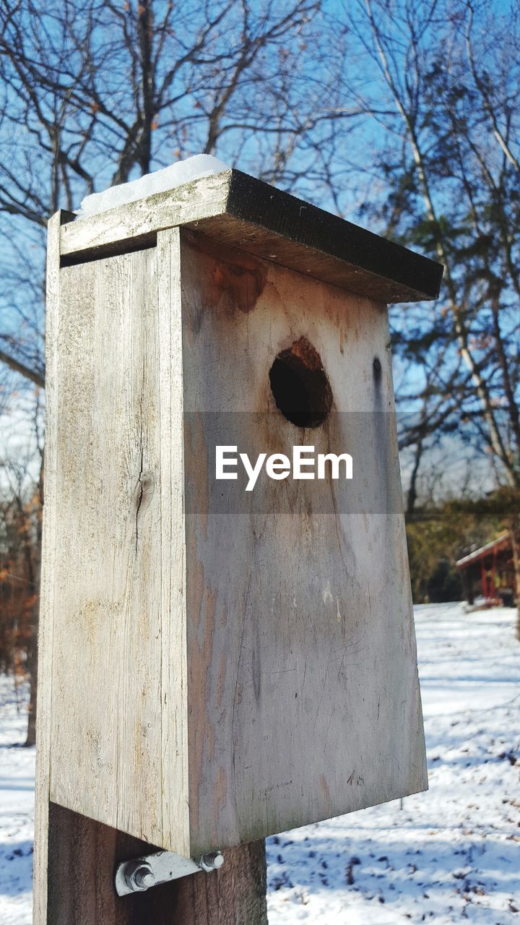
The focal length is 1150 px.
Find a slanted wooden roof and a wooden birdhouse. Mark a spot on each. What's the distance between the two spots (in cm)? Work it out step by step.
Slanted wooden roof: pixel (260, 237), depth ≈ 50.8 cm
Wooden birdhouse: pixel (209, 558), depth ≈ 48.4 cm
Difference in the image plane ≈ 14.1 cm
Depth difference = 50.8 - 48.4 = 2.4 cm
Distance = √(difference in the image plane² + depth difference²) = √(14.1² + 2.4²) = 14.3 cm
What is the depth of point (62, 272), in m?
0.57
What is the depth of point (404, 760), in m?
0.55
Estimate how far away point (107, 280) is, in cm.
54.2
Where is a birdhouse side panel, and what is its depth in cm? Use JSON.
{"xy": [119, 551], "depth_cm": 51.2}
